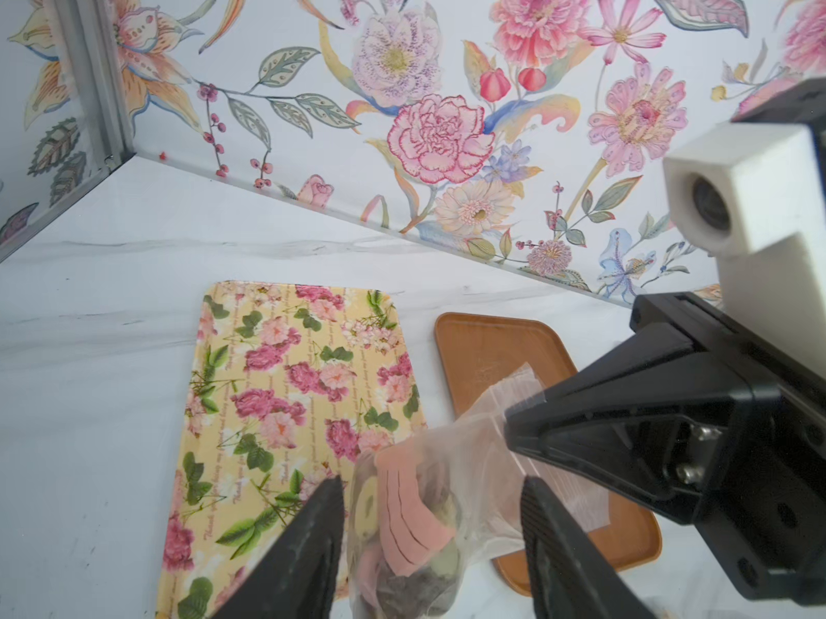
sideways offset the orange-brown wood-look rectangular tray located at x=485, y=344 vs gripper
[millimeters] No need to be exact. 73 mm right
After going 460 mm forward, am I still short of the orange-brown wood-look rectangular tray located at x=485, y=344? (Y/N) N
The gripper needs to line up with the flowered tray located at x=302, y=394; what side-to-side move does that take in millimeters? No need to be exact. 129 mm left
If the hand keeps moving straight where it points, how far until the fingertips are level with the flowered tray located at x=302, y=394 in millimeters? No need to be exact. 206 mm
